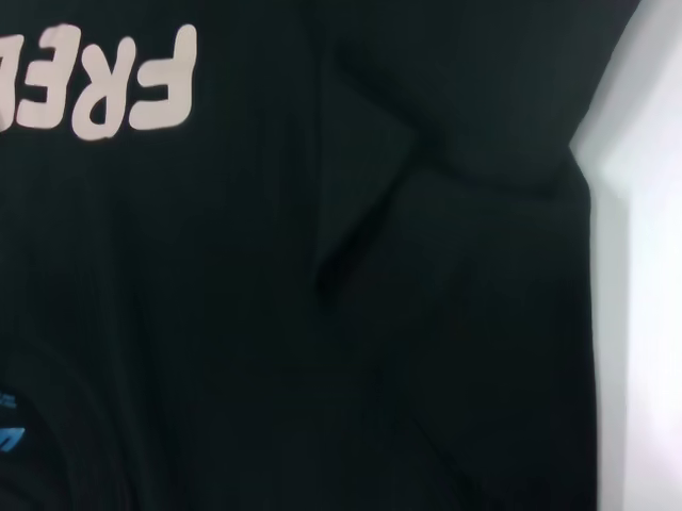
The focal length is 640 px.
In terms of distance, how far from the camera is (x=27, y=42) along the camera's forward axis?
346 millimetres

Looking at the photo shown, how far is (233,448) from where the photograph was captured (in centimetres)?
24.2

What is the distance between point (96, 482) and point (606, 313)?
206mm

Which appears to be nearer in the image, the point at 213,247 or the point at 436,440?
the point at 436,440

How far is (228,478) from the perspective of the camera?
0.789 feet

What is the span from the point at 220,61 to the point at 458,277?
0.15 meters

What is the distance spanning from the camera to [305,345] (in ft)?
0.78

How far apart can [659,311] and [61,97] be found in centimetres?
28.5

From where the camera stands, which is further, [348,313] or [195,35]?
[195,35]

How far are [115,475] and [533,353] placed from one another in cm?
17.1

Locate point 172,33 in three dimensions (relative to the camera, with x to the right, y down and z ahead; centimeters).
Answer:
(-8.1, -10.4, 30.2)

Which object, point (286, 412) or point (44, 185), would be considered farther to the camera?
point (44, 185)

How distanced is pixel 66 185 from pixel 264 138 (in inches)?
4.31

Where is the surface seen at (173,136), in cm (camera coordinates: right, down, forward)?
(-7.7, -5.3, 28.7)

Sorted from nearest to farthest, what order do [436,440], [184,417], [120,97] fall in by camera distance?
[436,440] < [184,417] < [120,97]

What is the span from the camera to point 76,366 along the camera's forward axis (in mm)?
282

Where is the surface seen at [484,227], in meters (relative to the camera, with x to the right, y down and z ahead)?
(0.046, -0.010, 0.219)

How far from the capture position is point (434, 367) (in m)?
0.22

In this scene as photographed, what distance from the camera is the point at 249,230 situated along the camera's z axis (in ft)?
0.85

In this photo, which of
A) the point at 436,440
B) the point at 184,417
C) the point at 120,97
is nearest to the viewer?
the point at 436,440

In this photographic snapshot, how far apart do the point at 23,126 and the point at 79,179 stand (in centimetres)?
5.5

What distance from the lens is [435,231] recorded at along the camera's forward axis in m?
0.23

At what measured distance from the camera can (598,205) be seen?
0.20 metres
